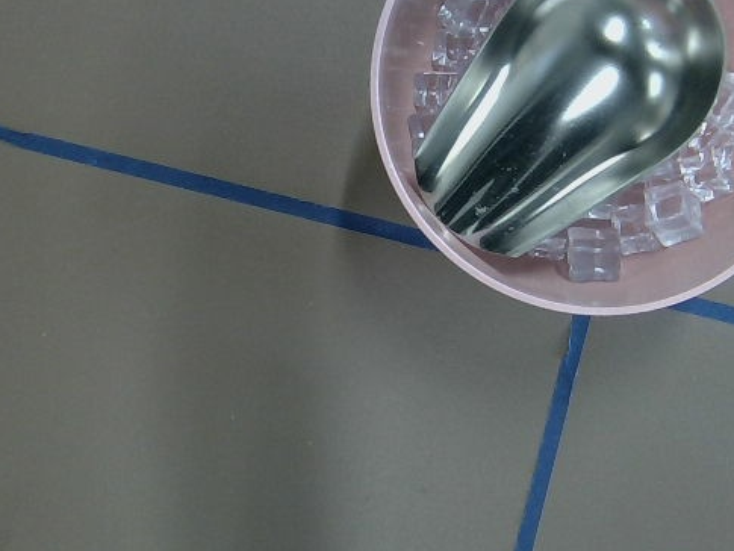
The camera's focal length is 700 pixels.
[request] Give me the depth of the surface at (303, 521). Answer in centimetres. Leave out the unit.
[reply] 40.4
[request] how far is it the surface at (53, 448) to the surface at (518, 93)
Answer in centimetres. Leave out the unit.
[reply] 31.9
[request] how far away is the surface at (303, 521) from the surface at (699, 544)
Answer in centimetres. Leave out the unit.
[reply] 22.6
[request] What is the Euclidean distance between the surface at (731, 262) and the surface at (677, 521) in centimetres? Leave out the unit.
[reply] 17.5
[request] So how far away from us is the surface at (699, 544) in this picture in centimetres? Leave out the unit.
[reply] 40.2
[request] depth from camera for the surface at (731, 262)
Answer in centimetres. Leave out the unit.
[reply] 30.6
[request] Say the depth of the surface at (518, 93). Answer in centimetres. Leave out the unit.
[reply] 31.6
